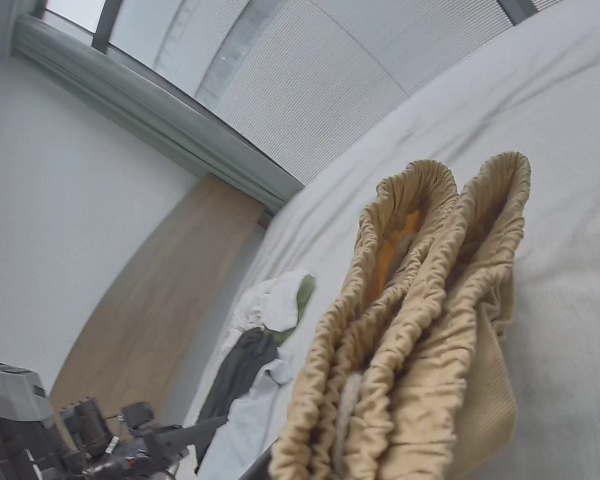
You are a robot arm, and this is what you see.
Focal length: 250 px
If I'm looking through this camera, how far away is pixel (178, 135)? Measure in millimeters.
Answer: 1285 millimeters
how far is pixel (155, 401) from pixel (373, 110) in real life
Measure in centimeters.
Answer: 150.7 centimeters
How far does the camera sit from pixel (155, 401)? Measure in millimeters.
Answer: 723 millimeters
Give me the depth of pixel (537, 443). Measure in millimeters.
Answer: 80 millimeters
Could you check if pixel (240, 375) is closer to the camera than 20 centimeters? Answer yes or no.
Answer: No
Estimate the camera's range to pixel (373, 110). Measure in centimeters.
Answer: 111.2 centimeters
